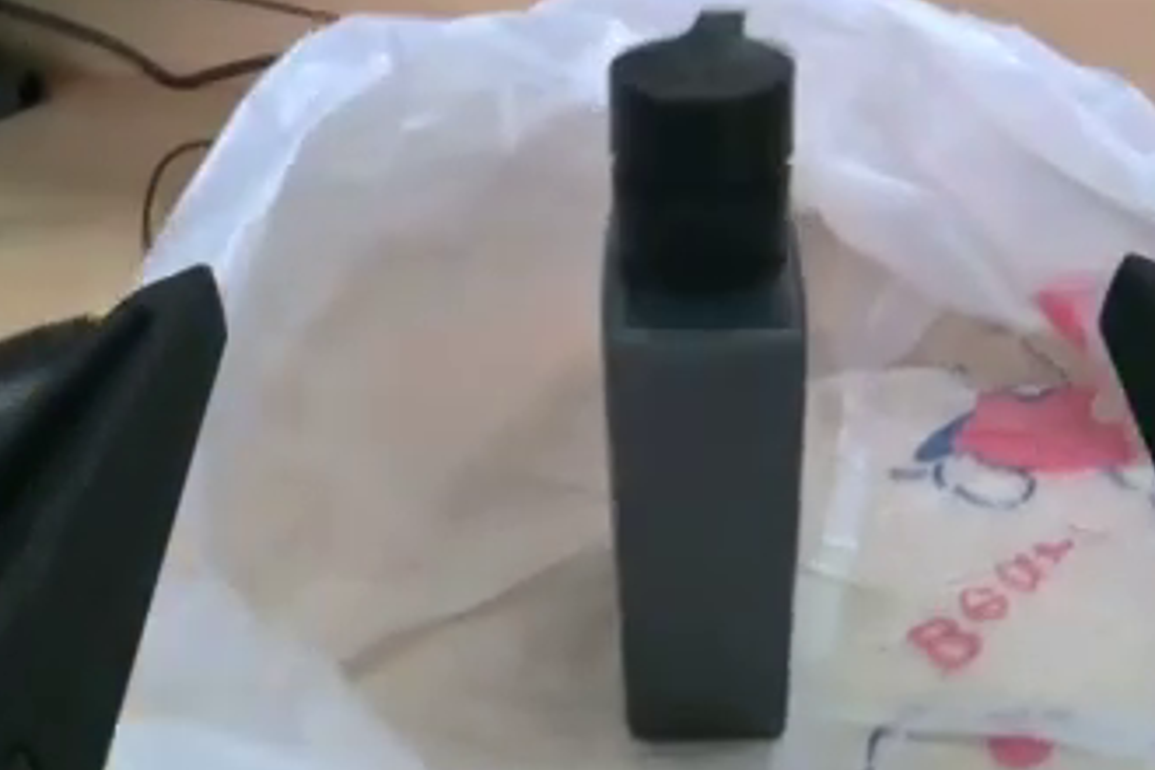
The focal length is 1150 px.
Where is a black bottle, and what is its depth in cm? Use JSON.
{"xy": [705, 341], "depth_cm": 18.8}
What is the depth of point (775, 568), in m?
0.211
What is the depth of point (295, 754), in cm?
16.2
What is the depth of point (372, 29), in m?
0.240
